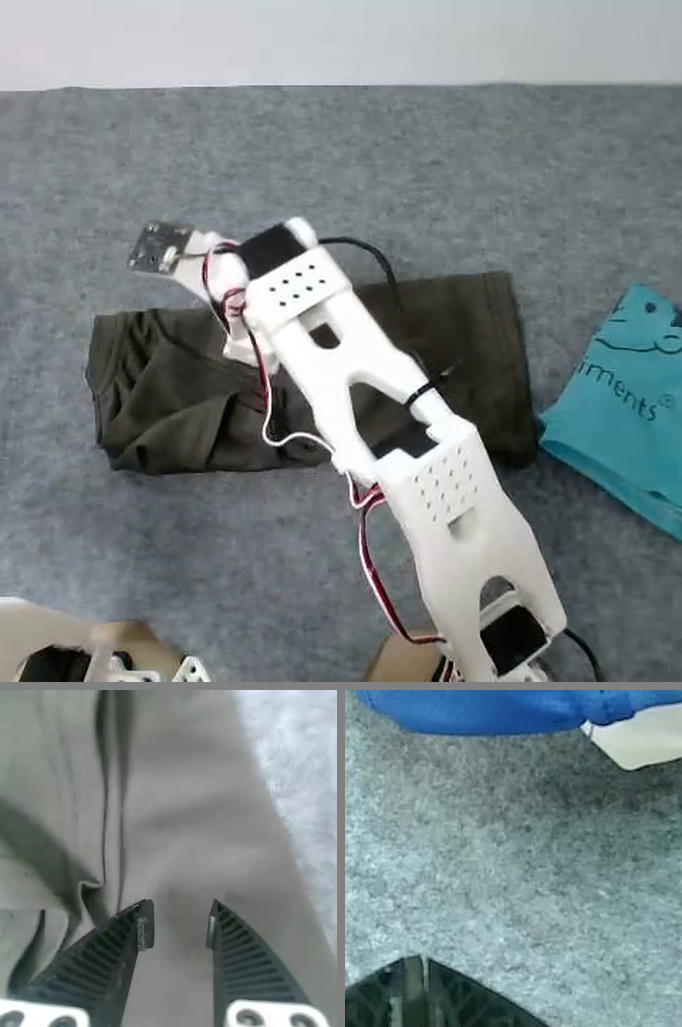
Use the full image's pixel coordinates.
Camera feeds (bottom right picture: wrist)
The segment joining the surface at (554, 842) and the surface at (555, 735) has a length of 2.8 cm.
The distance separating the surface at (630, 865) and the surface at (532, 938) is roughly 3.3 cm.
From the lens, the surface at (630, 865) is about 18.5 cm away.
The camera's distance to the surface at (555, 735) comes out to 17.4 cm.
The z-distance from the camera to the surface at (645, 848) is 18.3 cm.
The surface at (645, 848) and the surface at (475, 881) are 4.5 cm apart.
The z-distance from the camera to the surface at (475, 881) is 18.6 cm.
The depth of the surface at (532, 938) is 19.1 cm.
